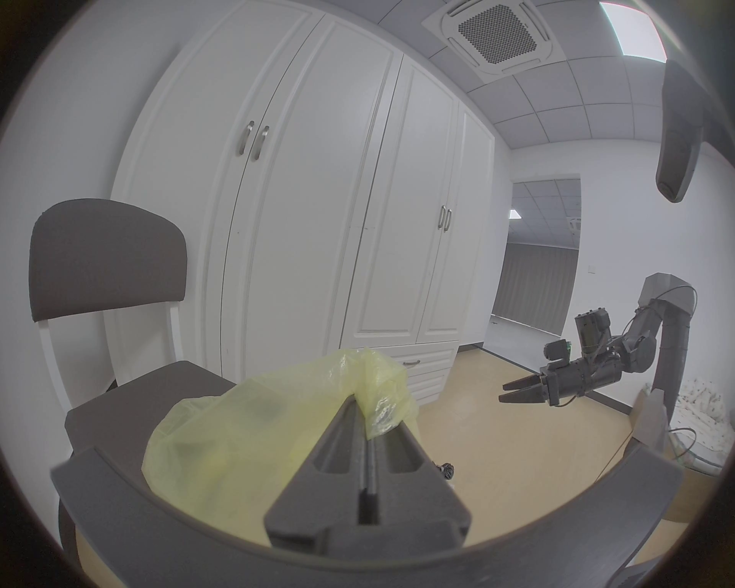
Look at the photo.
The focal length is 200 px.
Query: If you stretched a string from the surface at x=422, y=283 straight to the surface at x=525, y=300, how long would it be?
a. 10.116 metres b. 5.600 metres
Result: b
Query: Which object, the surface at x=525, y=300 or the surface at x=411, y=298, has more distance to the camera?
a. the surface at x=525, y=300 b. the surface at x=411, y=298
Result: a
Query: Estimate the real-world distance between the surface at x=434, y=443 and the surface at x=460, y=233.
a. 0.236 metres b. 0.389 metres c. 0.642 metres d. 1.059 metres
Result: d
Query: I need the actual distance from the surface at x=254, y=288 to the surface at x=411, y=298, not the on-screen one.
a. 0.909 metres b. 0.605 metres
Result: b
